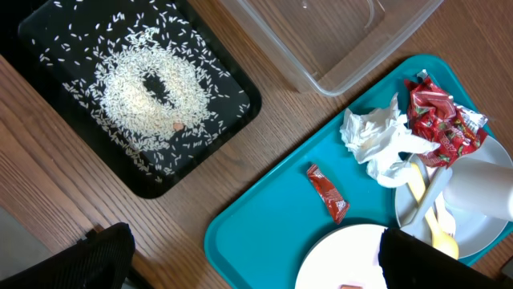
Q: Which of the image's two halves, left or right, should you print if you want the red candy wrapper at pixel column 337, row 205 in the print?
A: right
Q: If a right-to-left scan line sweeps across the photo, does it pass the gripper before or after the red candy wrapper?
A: after
